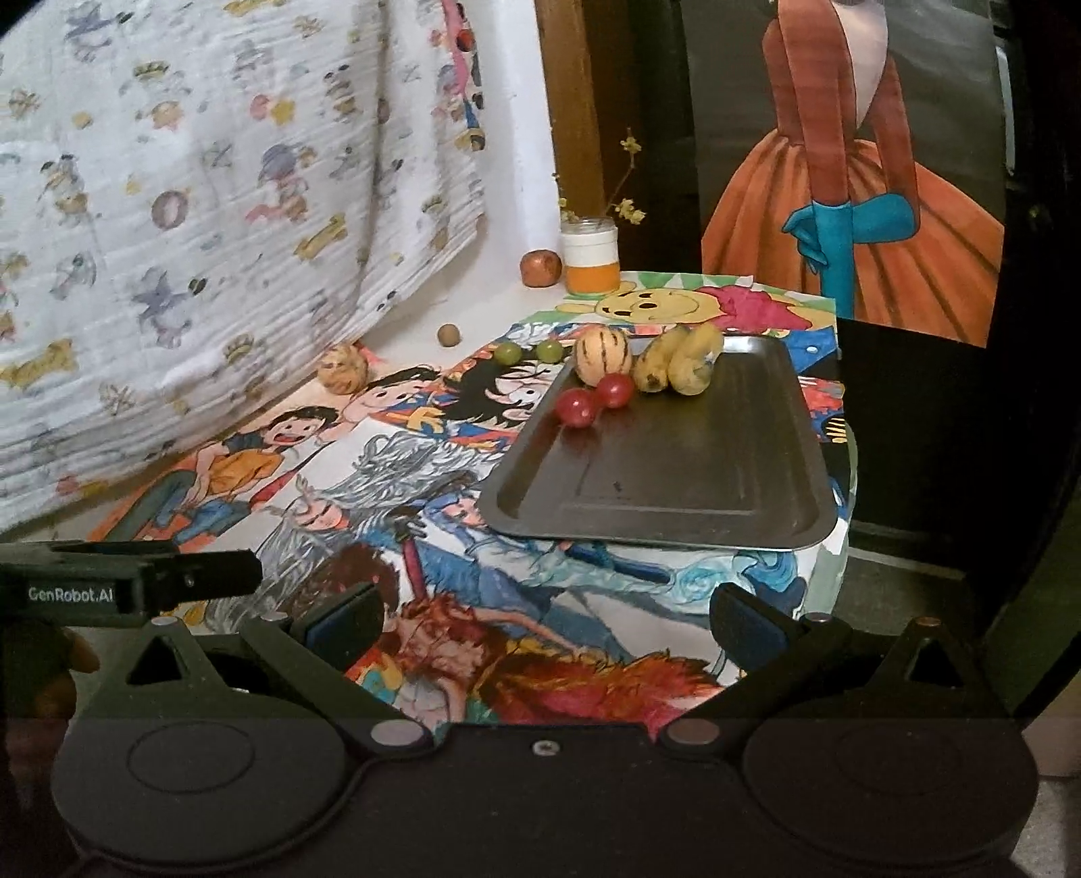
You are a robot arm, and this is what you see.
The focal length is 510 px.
Q1. If the robot turned its wrist camera as little as possible so that the metal tray seen at column 726, row 467 ended up dead centre, would it turn left or right?
A1. right

Q2. Which would need the larger protective sleeve, the jar or the striped melon?
A2. the jar

Q3. First claim: the striped melon is nearer the camera than the jar. Second claim: the jar is nearer the camera than the striped melon. Which is true, the first claim or the second claim?
A3. the first claim

Q4. If a torch held at the camera lights two identical objects, which ends up lit more weakly, the striped melon or the jar?
A4. the jar

Q5. With a single light equally far from each, which of the striped melon or the jar would shade a tinier patch of the surface behind it?
A5. the striped melon

